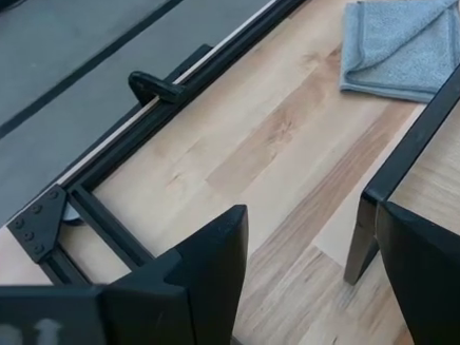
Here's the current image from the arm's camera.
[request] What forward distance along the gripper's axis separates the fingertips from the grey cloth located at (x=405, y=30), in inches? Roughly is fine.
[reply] About 14 in
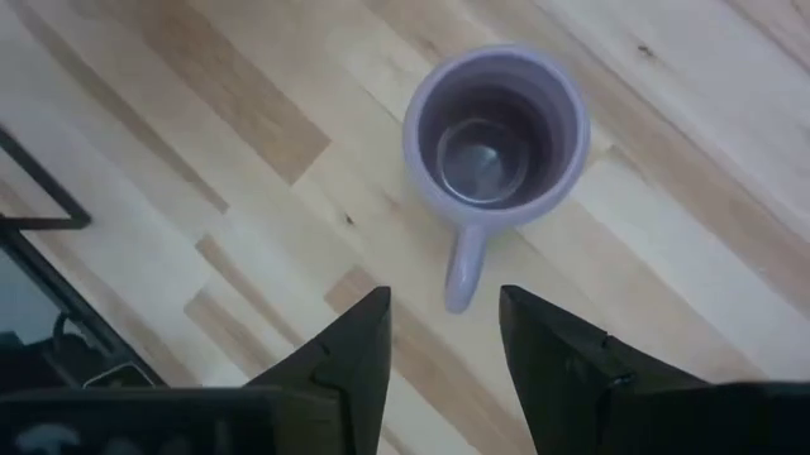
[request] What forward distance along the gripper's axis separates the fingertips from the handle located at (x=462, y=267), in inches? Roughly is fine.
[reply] About 3 in
